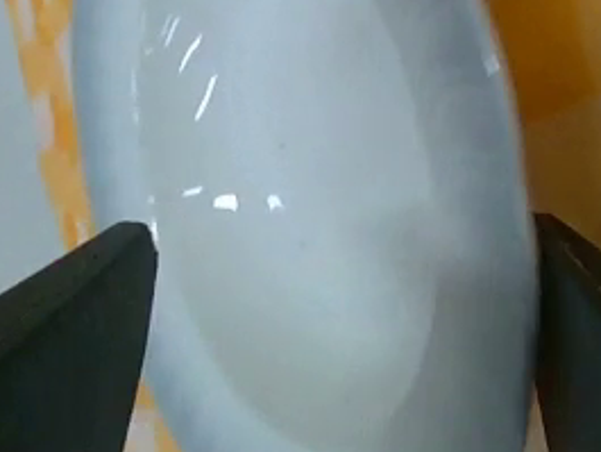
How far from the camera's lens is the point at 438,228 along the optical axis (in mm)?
157

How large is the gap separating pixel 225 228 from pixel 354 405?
65 mm

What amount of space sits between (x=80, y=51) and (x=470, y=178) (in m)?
0.154

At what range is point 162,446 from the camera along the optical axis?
0.337 m

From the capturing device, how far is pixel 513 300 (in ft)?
0.421

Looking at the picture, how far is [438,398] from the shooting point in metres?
0.160

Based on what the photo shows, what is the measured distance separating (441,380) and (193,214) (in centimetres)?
10.6

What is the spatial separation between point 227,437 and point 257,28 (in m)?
0.103

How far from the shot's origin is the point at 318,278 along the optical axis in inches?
8.38

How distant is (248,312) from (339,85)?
73 mm

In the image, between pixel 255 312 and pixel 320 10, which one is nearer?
pixel 320 10

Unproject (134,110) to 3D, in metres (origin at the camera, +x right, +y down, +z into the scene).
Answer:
(-0.045, -0.032, 0.249)

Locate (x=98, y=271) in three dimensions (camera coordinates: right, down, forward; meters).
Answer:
(-0.027, 0.006, 0.124)

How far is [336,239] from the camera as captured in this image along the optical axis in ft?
0.668

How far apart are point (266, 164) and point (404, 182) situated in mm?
55

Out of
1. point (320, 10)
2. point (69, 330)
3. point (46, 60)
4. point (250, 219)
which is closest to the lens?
point (69, 330)

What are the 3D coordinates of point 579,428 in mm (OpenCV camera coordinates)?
(36, 26, 116)

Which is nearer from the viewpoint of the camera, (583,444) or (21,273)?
(583,444)

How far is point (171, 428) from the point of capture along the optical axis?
0.826 feet

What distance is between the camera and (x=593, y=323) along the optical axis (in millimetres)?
107

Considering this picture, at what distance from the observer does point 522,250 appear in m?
0.124

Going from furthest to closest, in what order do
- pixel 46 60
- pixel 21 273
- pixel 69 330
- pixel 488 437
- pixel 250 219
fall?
pixel 21 273 > pixel 46 60 > pixel 250 219 > pixel 488 437 > pixel 69 330

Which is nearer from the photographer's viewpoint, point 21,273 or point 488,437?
point 488,437
